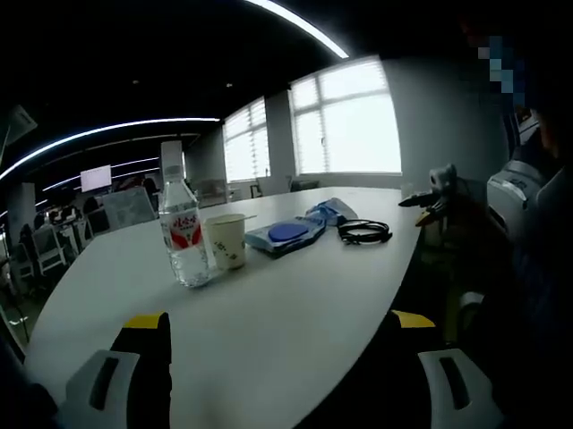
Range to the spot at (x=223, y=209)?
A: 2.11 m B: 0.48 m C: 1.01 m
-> C
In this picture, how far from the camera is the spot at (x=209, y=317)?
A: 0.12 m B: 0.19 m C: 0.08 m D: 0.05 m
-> B
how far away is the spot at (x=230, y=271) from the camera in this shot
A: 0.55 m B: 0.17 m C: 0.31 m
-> C
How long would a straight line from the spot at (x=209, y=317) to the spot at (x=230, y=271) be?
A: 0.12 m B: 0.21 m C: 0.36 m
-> A
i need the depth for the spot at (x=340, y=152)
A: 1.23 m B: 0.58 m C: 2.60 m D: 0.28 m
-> C
